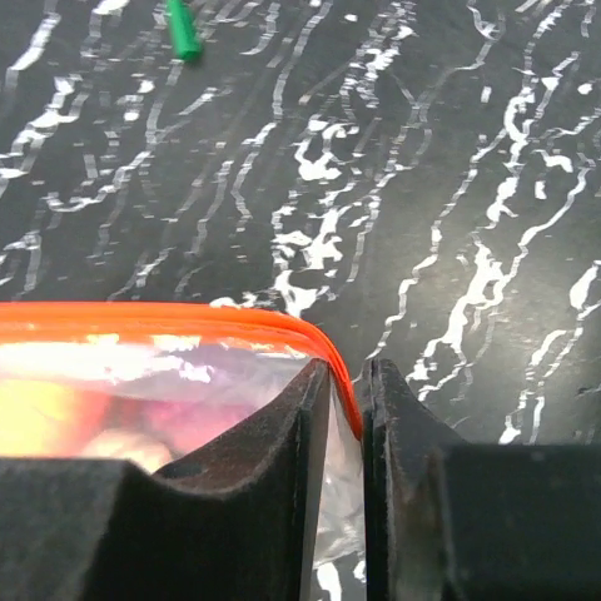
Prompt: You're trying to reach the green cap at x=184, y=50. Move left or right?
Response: left

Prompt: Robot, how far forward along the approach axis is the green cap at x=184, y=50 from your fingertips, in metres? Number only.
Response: 0.277

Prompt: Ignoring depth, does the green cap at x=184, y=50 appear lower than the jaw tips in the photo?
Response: no

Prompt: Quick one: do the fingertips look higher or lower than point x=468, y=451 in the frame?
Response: higher

